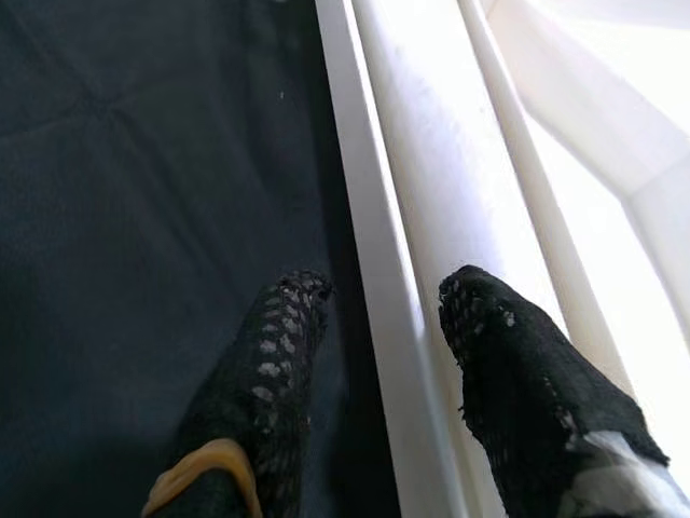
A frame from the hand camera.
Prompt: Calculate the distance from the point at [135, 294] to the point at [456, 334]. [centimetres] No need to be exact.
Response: 9

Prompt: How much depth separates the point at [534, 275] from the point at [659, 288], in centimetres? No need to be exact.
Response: 12

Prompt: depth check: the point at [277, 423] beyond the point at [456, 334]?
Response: No.

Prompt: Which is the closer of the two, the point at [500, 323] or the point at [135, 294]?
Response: point at [500, 323]

